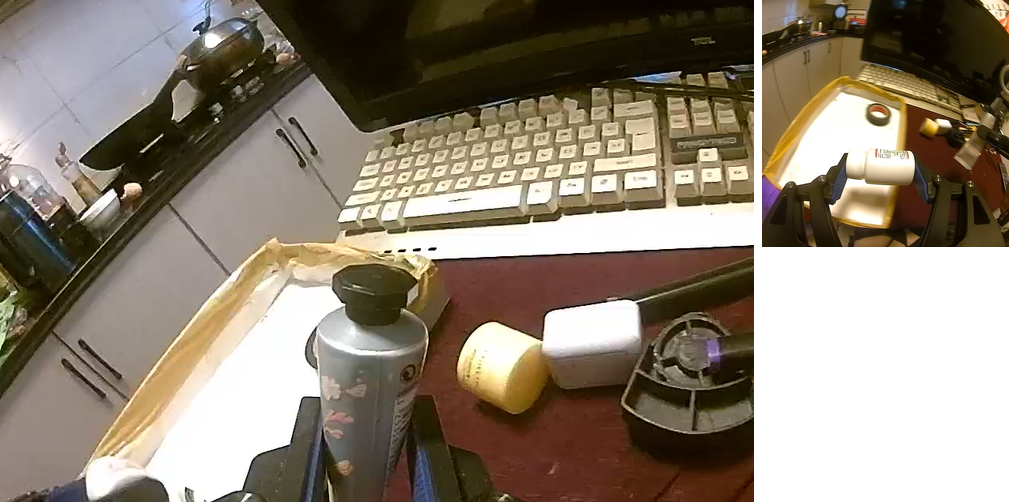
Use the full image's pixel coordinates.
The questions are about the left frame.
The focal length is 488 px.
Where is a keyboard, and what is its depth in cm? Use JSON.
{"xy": [578, 158], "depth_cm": 29.9}
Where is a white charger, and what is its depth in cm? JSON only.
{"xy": [594, 343], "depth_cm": 19.1}
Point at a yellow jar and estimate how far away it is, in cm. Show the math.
Position in the image: (503, 365)
Edges: (486, 403), (521, 331)
Apparent size = √((521 - 486)² + (403 - 331)²) = 80 px
True size ≈ 3.7 cm
Distance from the camera = focal length · true size / apparent size = 488 · 3.7 / 80 = 22.6 cm
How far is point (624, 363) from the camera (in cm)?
18.8
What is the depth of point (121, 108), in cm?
126.6
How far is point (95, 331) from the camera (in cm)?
85.9
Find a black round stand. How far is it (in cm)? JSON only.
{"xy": [692, 387], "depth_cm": 15.6}
